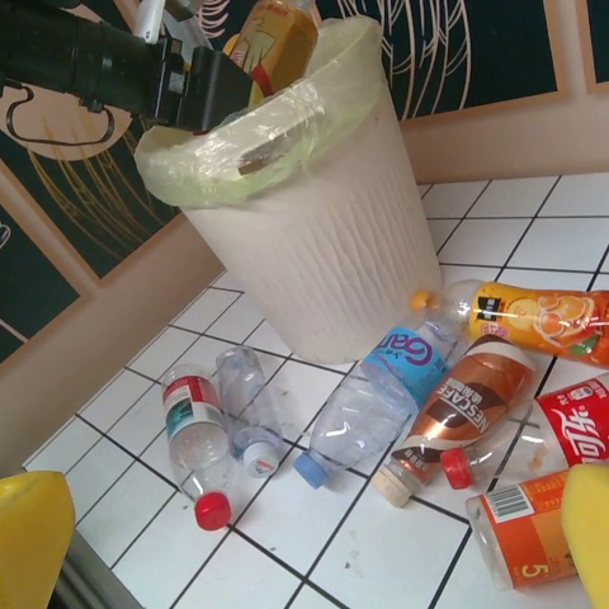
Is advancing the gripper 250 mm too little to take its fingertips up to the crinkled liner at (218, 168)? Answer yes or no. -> yes
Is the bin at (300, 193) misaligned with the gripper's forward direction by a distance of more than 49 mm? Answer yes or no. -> no
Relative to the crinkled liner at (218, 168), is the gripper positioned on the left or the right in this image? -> right
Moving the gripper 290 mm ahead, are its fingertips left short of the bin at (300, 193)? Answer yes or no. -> yes
